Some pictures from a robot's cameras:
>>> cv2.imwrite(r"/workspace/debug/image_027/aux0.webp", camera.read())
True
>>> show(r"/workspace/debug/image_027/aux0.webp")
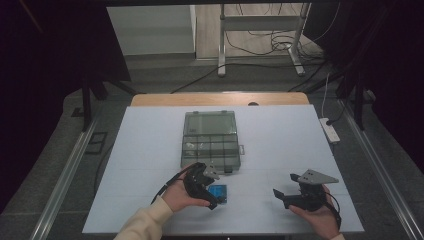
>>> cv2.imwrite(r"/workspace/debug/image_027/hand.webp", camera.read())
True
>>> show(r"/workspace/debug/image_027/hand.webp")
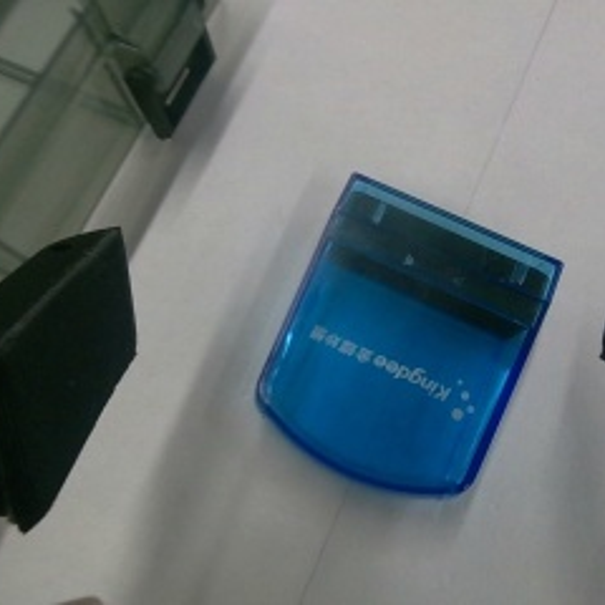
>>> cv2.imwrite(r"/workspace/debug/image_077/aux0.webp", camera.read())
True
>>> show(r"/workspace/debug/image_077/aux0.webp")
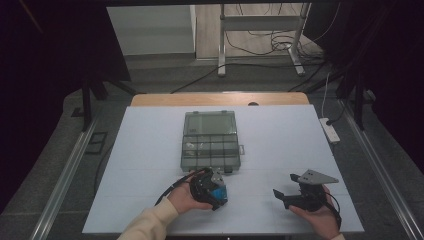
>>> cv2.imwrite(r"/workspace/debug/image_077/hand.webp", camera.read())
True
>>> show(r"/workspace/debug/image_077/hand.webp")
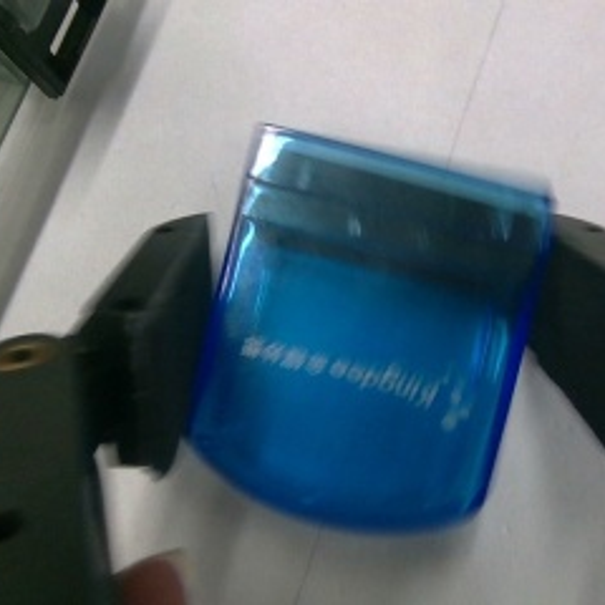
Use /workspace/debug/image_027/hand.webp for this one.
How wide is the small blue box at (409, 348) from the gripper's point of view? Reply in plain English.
For the small blue box at (409, 348), the width is 1.9 inches.
